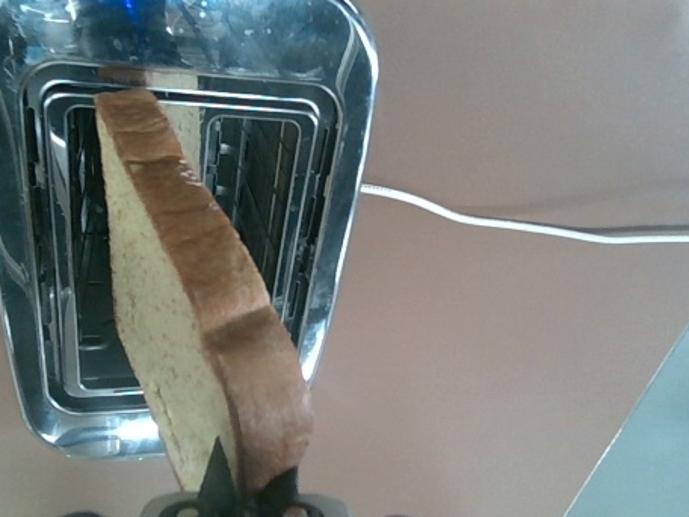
| depth to the spot at (395, 298) | 54.7 centimeters. |
| 3D dist the spot at (194, 185) to the chrome-topped toaster located at (318, 61) | 8.6 centimeters. |
| the chrome-topped toaster located at (318, 61) distance from viewpoint | 22.2 centimeters. |
| estimated depth of the brown bread located at (198, 303) | 13.3 centimeters. |
